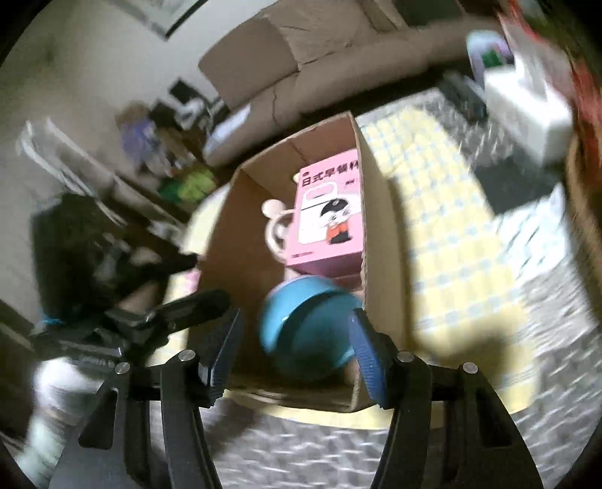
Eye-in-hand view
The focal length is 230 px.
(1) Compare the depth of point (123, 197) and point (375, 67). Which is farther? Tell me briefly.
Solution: Point (123, 197) is the more distant one.
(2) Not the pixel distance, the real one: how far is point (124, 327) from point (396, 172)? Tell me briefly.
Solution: Looks like 40.0 cm.
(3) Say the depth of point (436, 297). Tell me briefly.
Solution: Close to 23.0 cm.
